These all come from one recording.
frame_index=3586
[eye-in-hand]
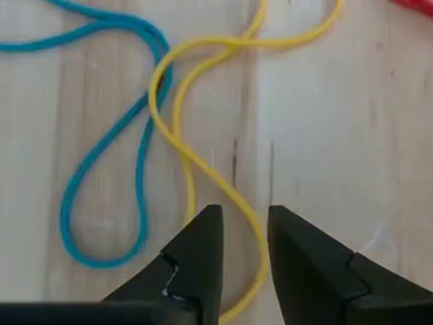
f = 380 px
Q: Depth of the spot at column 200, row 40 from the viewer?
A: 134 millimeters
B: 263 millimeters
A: A
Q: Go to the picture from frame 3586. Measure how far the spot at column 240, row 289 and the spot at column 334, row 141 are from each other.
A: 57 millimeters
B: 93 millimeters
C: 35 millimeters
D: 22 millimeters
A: A
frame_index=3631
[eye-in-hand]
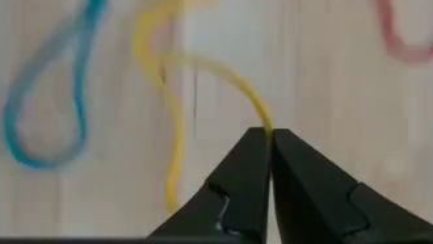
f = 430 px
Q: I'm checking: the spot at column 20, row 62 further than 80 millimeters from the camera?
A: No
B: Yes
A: B
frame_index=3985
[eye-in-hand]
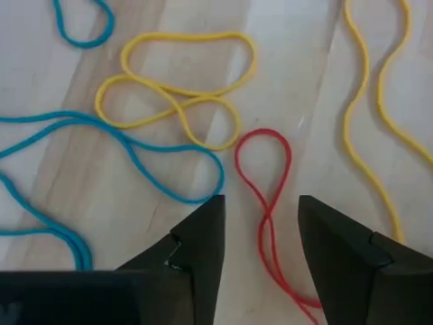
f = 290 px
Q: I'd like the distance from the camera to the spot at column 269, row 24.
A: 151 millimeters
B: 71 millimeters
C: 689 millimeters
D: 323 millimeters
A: A
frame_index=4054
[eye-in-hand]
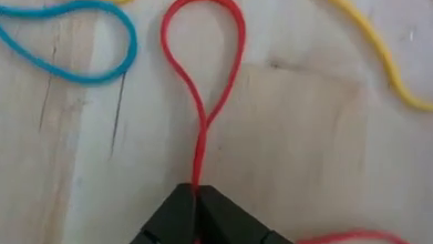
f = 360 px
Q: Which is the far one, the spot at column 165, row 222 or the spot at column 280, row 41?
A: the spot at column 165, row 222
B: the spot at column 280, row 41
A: B
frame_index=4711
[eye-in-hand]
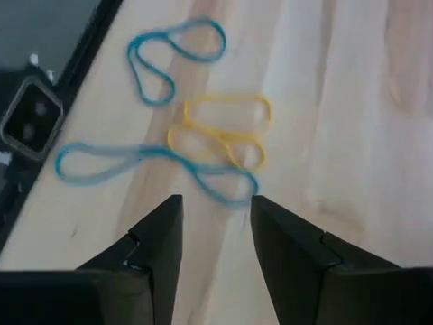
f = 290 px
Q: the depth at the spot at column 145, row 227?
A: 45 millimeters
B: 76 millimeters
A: B
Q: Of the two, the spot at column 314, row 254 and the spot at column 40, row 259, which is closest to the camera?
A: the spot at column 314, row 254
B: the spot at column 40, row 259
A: A
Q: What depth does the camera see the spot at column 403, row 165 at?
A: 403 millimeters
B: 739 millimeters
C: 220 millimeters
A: C
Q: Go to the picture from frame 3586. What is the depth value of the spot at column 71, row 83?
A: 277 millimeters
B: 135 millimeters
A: B
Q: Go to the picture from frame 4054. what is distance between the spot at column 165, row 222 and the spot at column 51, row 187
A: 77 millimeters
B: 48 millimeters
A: B
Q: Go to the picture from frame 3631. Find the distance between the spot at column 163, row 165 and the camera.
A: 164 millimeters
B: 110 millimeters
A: A
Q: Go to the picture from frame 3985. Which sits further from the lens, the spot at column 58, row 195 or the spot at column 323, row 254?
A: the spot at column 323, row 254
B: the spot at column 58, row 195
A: B
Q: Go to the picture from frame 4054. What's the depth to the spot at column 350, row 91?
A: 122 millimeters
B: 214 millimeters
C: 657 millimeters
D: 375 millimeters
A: A
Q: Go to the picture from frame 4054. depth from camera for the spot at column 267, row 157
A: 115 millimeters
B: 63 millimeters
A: A
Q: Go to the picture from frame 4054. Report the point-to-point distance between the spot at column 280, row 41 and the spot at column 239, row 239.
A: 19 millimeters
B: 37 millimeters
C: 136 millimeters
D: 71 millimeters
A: D
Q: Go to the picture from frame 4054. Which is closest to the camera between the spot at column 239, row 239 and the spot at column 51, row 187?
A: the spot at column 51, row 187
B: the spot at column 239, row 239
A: B
